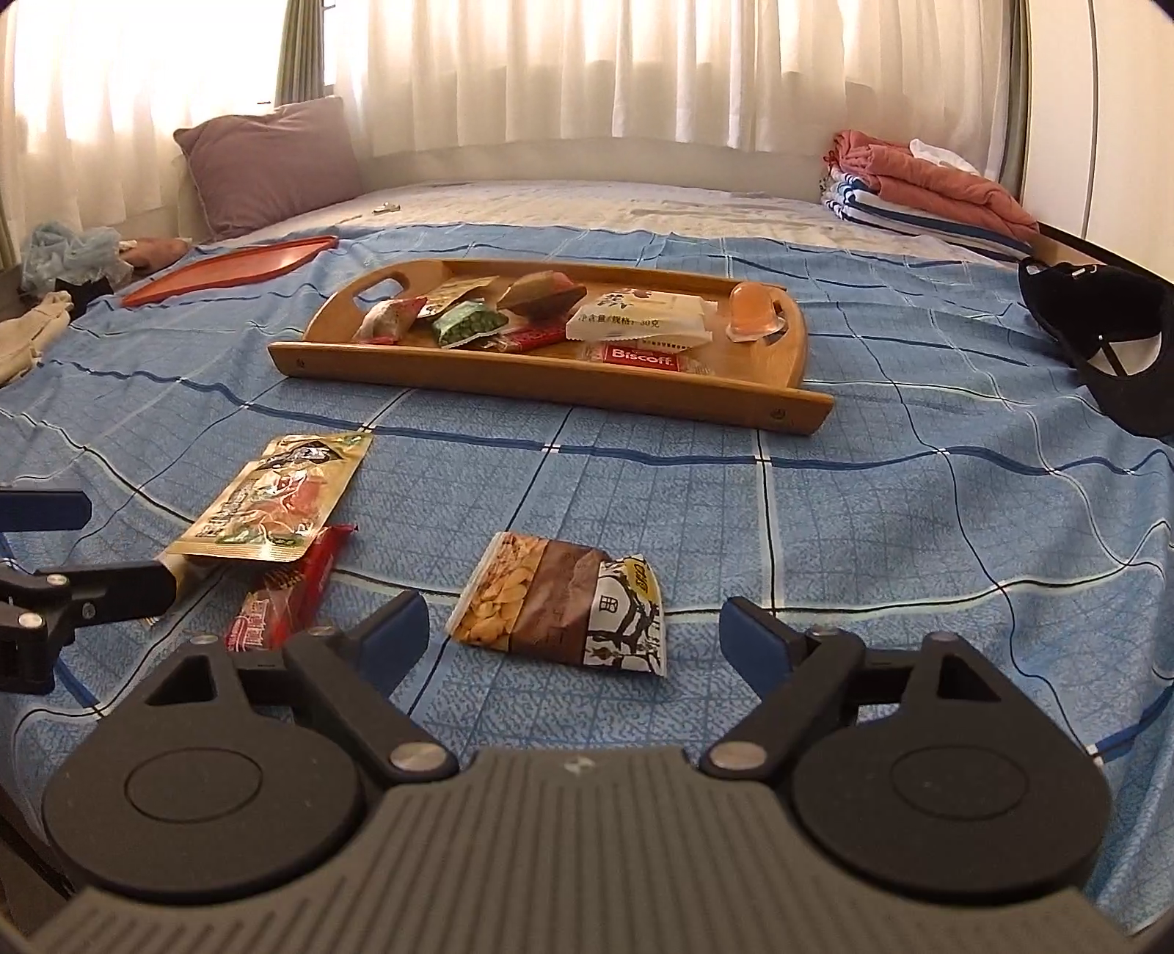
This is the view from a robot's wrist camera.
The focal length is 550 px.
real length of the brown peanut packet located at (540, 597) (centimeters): 7
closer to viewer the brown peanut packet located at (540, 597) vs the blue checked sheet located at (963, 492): brown peanut packet
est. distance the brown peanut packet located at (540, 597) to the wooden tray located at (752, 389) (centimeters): 17
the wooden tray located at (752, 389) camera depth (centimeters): 29
